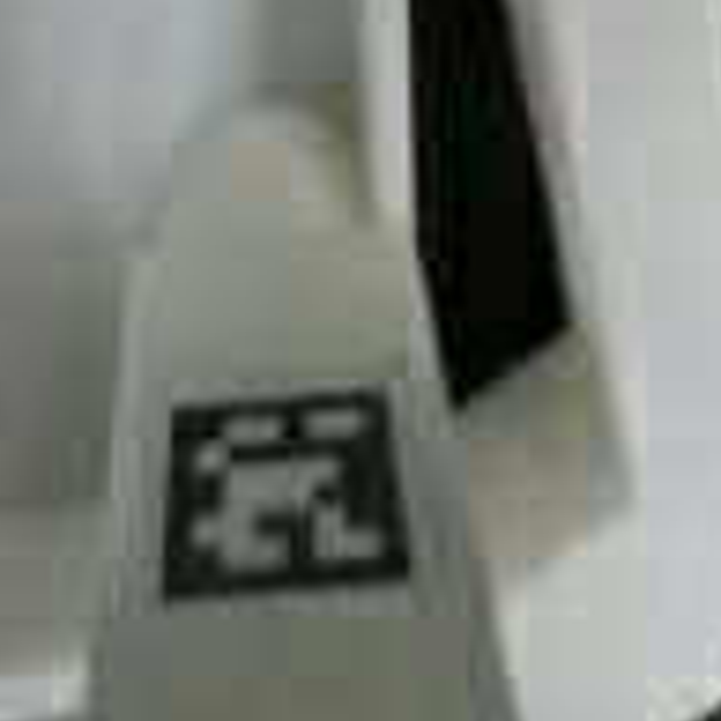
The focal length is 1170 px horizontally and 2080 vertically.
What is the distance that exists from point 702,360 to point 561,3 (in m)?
0.030

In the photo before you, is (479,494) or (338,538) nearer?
(338,538)

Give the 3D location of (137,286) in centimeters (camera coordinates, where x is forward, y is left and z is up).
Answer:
(12.3, 2.4, 0.4)

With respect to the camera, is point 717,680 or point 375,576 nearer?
point 375,576

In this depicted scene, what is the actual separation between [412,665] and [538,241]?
81mm

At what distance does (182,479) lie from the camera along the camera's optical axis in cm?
10.1

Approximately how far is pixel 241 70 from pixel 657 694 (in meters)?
0.068

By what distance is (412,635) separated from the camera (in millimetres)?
89

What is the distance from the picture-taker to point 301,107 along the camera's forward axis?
0.152m

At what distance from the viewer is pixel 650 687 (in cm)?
14.5

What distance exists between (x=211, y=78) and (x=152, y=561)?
63 mm

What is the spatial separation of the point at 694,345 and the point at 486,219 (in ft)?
0.112

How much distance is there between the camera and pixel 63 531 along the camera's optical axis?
15.6 cm

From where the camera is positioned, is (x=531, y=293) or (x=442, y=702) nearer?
(x=442, y=702)

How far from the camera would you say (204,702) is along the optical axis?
0.084 meters

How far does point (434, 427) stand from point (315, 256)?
0.024m

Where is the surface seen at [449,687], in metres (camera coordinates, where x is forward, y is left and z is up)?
(0.085, -0.006, -0.013)

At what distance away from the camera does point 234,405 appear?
10.8cm

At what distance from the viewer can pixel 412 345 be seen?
0.374ft

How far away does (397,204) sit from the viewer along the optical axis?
0.424 ft

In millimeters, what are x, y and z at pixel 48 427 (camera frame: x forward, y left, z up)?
(159, 43, -5)
